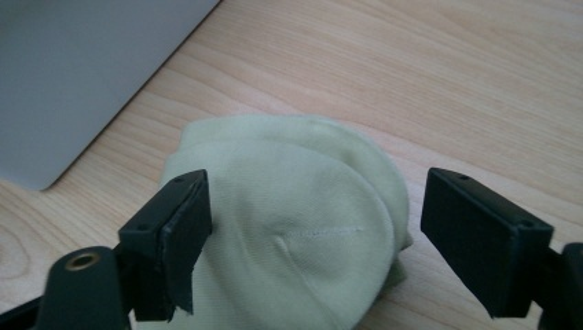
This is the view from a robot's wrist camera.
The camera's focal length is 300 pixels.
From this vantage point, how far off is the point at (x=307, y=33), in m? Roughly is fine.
0.18 meters, roughly.
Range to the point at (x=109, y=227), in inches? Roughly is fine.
Close to 5 inches.
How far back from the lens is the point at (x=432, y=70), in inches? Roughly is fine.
The camera is 7 inches from the point at (x=432, y=70).
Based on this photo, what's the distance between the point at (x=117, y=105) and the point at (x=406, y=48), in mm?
Looks like 163 millimeters.
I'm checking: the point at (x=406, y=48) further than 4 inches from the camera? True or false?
True.
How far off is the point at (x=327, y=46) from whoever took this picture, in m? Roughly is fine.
It's 0.18 meters away.
